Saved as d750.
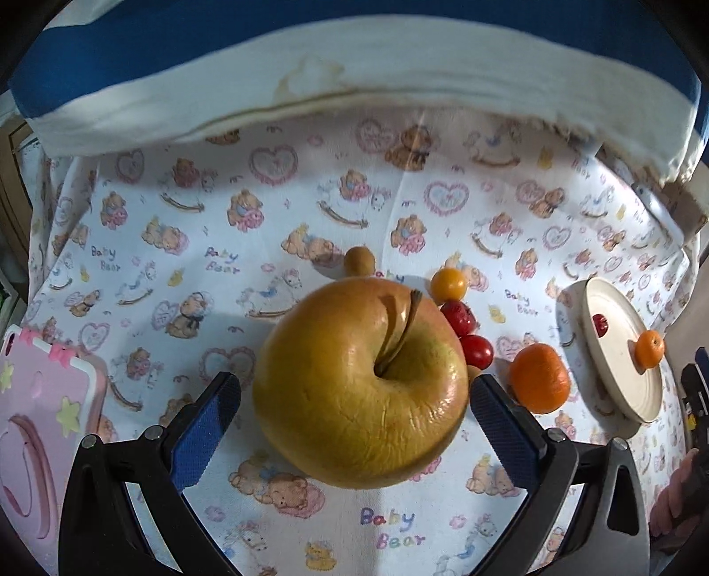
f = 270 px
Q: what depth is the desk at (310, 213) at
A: 20.1 cm
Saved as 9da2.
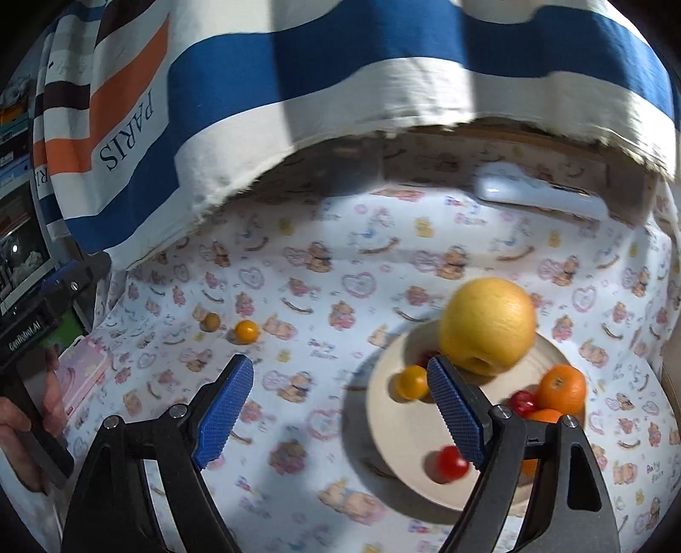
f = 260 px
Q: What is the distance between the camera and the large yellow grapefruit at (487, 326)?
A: 16.8 cm
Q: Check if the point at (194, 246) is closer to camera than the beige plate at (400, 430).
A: No
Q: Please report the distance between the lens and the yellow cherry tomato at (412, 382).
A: 19.5 cm
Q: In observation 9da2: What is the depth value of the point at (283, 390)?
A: 23.3 cm
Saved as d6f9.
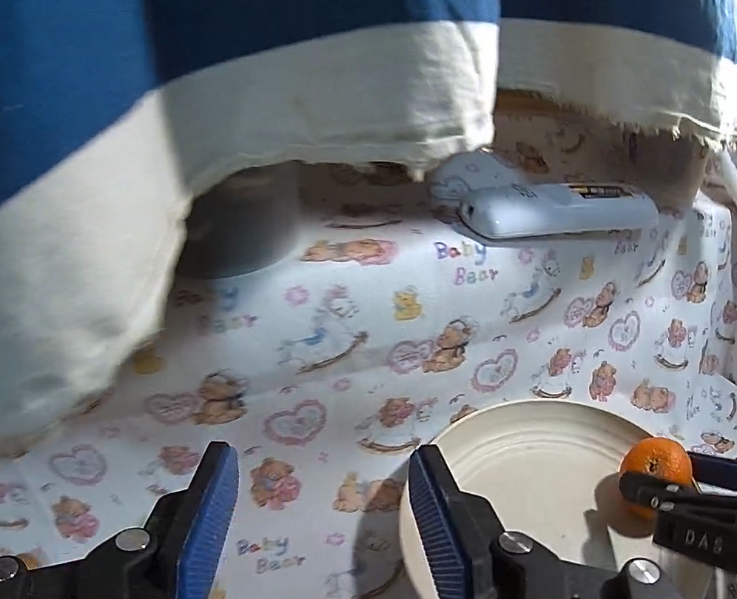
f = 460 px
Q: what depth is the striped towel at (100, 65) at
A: 8.4 cm
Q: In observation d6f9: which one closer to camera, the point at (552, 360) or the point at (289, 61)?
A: The point at (289, 61)
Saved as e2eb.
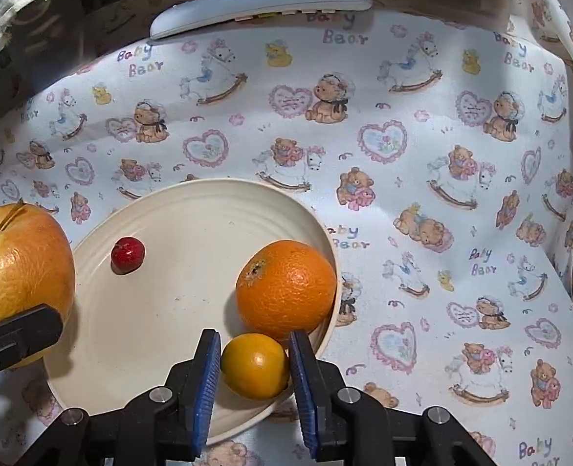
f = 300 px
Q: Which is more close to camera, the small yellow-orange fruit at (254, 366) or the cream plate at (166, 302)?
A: The small yellow-orange fruit
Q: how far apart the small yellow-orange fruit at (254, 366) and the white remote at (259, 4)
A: 18.6 cm
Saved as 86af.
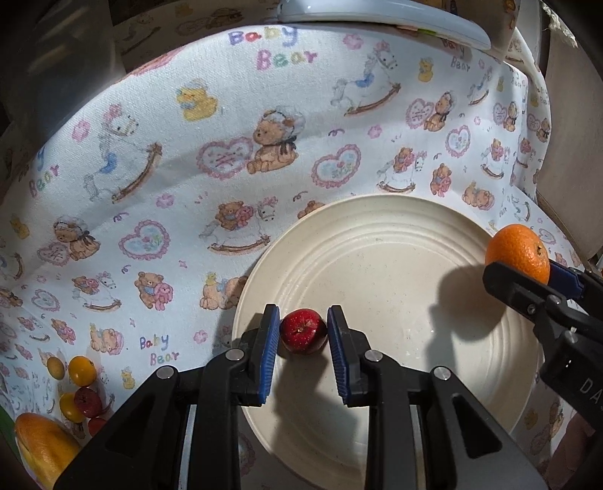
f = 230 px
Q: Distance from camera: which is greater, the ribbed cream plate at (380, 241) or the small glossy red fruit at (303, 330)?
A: The ribbed cream plate
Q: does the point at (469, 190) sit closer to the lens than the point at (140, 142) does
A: No
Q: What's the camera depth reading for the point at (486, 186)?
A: 18.5 cm
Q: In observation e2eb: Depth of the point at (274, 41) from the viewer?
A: 16.0 cm
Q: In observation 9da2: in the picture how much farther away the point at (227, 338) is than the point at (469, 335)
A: 12.7 cm
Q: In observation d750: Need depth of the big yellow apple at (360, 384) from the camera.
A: 8.3 cm
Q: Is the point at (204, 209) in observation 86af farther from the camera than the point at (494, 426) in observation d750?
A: Yes
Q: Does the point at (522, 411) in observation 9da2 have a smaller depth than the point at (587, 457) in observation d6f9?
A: Yes
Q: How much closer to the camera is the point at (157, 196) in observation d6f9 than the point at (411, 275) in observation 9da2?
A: 13.3 cm
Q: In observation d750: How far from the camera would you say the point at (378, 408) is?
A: 7.9 cm
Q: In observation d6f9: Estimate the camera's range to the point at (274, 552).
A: 22.9 cm
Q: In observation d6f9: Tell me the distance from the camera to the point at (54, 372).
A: 8.3 cm
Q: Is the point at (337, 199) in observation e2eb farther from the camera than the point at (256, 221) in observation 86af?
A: Yes
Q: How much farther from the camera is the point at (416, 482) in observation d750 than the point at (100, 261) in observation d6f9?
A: 3.5 cm
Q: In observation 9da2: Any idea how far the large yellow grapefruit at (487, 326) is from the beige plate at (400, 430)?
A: 10.4 cm
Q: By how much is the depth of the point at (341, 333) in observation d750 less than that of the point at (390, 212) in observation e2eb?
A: 13.8 cm
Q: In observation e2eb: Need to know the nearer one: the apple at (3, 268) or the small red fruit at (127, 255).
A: The apple
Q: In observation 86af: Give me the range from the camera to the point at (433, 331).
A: 12.3 cm
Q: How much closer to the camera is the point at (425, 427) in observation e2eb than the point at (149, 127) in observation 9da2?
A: 11.5 cm
